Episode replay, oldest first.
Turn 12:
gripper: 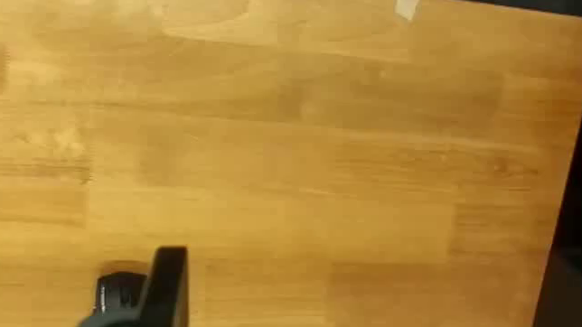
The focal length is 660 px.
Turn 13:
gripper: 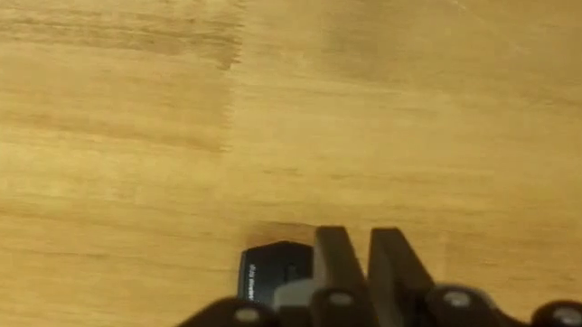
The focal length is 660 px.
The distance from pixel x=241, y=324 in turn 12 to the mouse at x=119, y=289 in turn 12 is 15.3 centimeters.
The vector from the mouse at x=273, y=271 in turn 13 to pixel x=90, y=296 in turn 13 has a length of 10.3 centimeters.
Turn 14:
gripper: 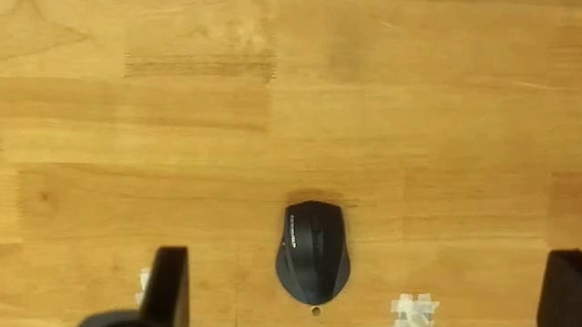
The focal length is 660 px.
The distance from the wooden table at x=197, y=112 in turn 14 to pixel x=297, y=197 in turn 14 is 12.3 centimeters.
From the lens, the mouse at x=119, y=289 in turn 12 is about 66.6 centimeters away.
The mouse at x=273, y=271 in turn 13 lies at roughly 35.7 centimeters from the camera.
